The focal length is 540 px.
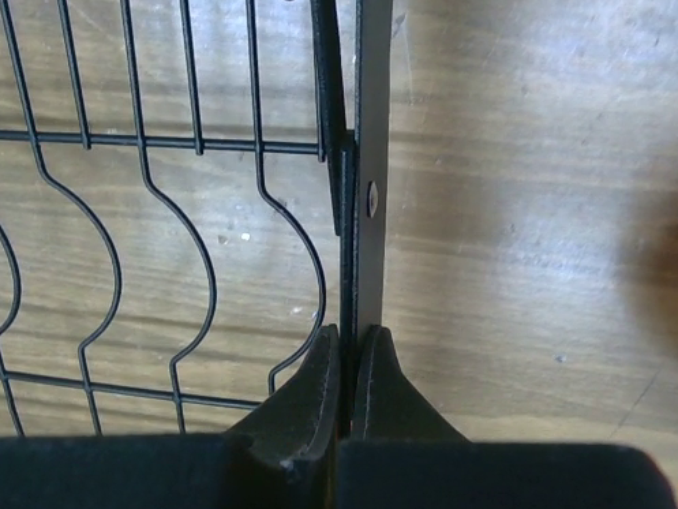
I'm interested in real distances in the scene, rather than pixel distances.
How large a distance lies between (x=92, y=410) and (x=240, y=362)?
0.080 m

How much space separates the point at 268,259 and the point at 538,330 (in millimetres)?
100

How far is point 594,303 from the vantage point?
0.176 metres

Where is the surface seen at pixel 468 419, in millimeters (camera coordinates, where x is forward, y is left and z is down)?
(205, -51, 65)

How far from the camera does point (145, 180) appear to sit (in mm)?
193

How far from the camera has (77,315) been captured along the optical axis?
0.226 m

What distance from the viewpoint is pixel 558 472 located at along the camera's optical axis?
31mm

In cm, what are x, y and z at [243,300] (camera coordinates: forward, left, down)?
(20.6, 3.6, 1.8)

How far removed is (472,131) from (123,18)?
0.113 metres

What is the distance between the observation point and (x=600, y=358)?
0.183 m

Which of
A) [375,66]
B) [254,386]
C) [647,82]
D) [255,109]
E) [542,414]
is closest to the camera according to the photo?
[375,66]

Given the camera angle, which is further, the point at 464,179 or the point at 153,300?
the point at 153,300

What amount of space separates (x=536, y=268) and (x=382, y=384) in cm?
9.7

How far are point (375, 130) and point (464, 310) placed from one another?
0.086 m

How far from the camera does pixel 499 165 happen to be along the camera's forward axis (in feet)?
0.542

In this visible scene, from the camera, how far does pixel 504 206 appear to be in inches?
6.69

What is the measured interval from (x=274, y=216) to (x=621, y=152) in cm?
11.3

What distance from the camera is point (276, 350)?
0.211 meters

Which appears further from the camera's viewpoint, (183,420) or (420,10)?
(183,420)

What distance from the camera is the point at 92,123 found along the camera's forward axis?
0.626 feet

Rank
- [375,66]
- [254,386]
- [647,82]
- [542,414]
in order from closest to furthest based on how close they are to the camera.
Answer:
[375,66] → [647,82] → [542,414] → [254,386]

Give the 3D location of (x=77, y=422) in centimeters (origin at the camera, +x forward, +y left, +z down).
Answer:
(25.2, 12.1, 7.8)

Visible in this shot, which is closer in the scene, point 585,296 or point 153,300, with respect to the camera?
point 585,296
